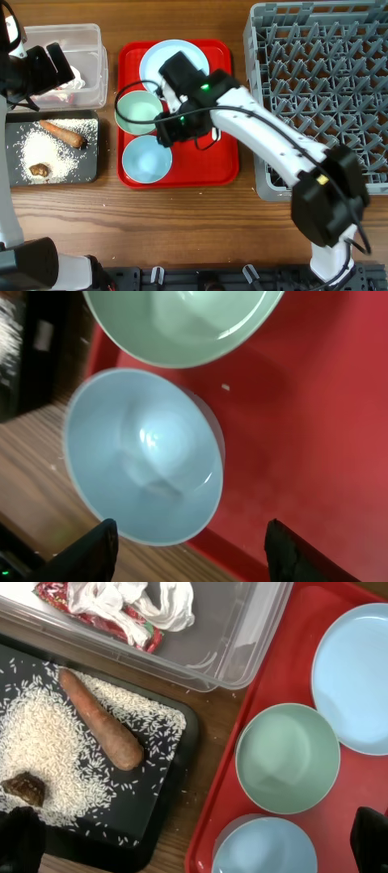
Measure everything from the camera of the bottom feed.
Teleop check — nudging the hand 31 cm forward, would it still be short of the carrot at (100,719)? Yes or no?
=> no
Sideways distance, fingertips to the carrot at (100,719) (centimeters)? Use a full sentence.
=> Relative to the jaws, the side-to-side position of the carrot at (100,719) is 10 cm to the left.
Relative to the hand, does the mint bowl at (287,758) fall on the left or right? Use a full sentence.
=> With the gripper as reference, the mint bowl at (287,758) sits to the right.
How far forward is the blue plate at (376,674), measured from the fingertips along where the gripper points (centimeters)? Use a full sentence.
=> The blue plate at (376,674) lies ahead of the gripper tips, along the gripper axis, by 31 cm.
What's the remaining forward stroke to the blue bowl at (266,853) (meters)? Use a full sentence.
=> In the gripper's forward direction, the gap from the tips to the blue bowl at (266,853) measures 0.20 m.
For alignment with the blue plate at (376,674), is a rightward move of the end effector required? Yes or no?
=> yes
